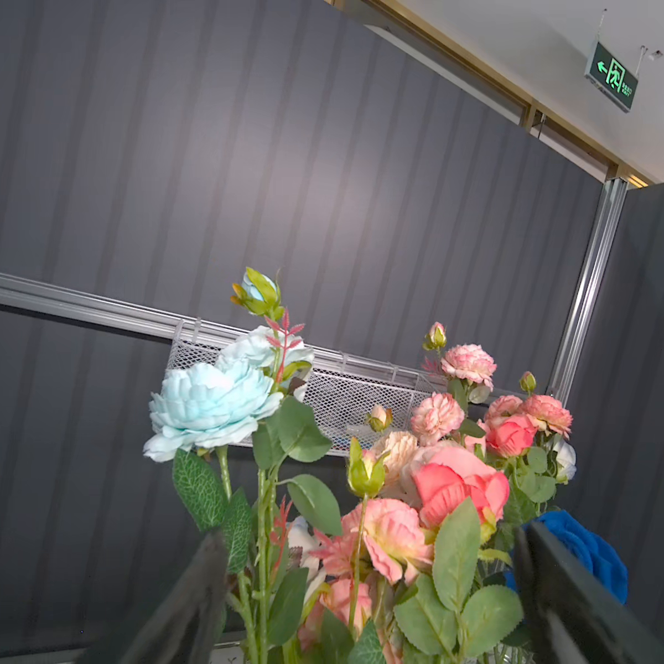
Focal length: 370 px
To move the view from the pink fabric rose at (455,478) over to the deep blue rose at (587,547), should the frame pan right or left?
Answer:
Right
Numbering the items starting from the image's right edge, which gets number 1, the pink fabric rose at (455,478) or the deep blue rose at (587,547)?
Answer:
The deep blue rose
